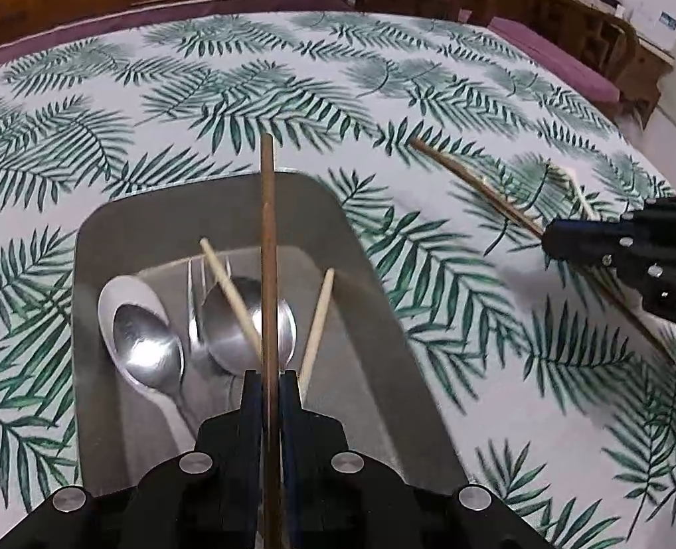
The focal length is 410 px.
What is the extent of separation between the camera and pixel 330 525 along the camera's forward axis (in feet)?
0.227

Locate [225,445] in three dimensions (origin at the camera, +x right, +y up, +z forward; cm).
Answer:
(-2.5, -4.0, 8.7)

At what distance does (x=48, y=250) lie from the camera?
20.9 cm

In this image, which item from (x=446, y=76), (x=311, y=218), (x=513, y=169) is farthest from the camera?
(x=446, y=76)

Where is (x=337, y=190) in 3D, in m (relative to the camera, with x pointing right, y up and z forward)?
(0.000, 0.058, 0.277)

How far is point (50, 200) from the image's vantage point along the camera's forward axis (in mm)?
236

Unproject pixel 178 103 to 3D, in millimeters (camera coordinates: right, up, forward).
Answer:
(-141, 159, 330)

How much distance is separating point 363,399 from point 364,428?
0.049 ft

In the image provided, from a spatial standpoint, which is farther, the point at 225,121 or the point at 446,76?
the point at 446,76

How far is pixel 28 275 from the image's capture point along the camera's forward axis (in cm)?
19.6

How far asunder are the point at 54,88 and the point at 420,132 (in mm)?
392

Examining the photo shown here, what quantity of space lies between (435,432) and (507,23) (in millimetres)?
1522

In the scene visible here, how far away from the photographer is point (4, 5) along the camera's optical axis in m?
0.676

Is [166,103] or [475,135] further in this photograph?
[475,135]

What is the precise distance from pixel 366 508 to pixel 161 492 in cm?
4.0

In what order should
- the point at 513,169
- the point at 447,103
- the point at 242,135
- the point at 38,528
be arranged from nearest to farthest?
the point at 38,528 → the point at 242,135 → the point at 513,169 → the point at 447,103

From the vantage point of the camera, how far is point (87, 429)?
0.372ft

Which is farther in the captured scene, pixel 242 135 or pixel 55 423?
pixel 242 135

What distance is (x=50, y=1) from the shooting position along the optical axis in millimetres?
743

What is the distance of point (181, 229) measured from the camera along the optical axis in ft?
0.663

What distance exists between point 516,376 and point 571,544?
102 mm

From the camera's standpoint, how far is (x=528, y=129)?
1.312ft

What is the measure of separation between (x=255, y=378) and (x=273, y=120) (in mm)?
264
